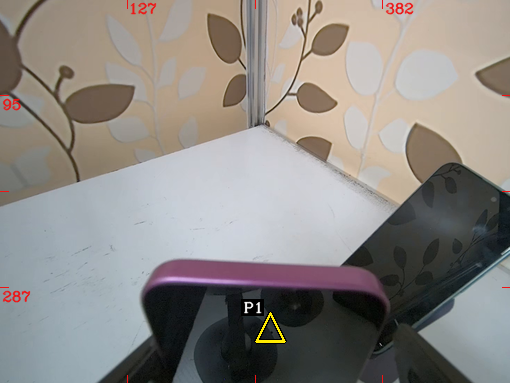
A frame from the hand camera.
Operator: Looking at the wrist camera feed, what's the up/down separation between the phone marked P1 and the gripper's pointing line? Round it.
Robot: 2cm up
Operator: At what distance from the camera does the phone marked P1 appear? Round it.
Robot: 7cm
